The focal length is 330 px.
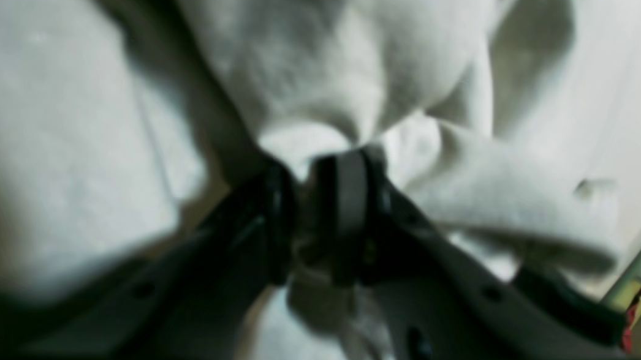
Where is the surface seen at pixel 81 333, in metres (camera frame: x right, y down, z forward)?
(-0.038, 0.024, 0.051)

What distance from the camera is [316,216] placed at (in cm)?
10.6

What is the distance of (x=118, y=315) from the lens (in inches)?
2.18

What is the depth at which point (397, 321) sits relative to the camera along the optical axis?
84 mm

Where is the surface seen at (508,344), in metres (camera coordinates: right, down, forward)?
(0.029, 0.026, 0.051)

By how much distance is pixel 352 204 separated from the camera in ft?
0.30

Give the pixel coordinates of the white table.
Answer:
(624, 85)

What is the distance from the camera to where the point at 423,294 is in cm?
7.3

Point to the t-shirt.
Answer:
(348, 67)

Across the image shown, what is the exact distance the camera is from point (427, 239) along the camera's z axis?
7.5 centimetres

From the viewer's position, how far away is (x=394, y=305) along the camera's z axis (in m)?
0.09

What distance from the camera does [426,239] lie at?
0.07 m
